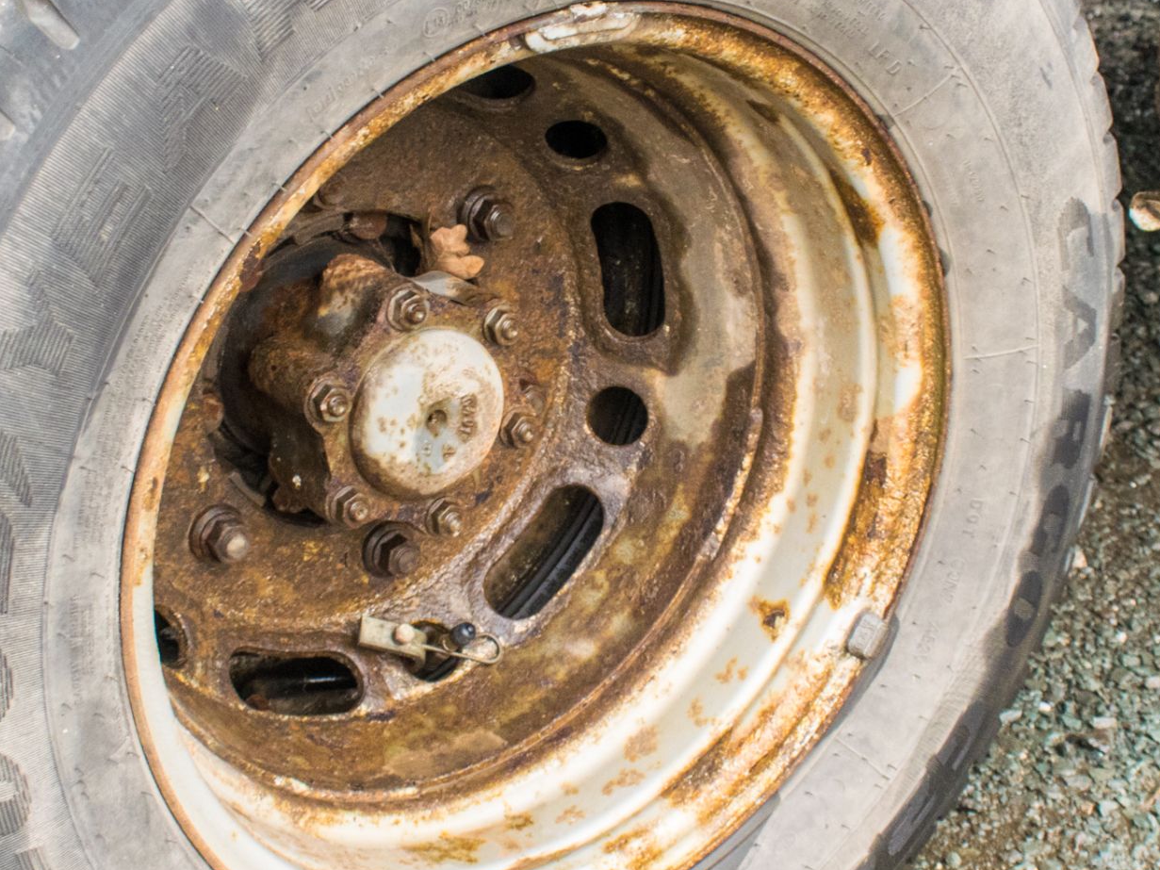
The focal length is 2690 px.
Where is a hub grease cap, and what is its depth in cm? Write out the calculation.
Location: (426, 413)
Edge pixels: (383, 488), (469, 336)
Size in the image = √((469 − 383)² + (488 − 336)²) = 175 px
Real size ≈ 8.7 cm
Depth = focal length × real size ÷ size in the image = 2690 × 8.7 ÷ 175 = 133.7 cm
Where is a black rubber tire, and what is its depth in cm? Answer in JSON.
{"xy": [99, 244], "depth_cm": 109.4}
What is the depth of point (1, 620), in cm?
111.1
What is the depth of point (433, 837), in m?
1.365
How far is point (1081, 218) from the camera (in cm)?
137.9
